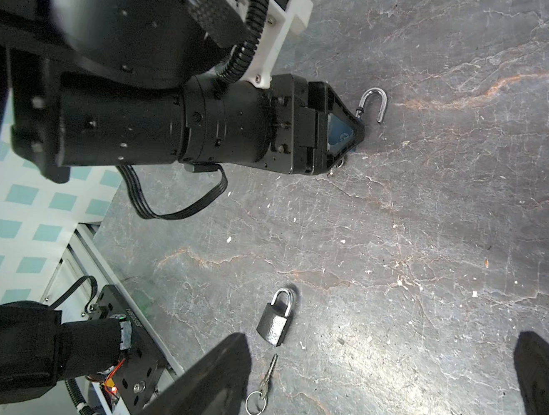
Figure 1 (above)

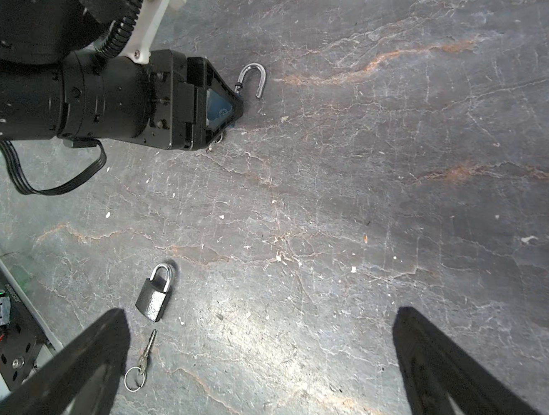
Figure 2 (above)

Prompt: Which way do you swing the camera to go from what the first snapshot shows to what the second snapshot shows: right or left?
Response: right

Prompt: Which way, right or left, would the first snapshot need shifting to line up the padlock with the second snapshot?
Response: left

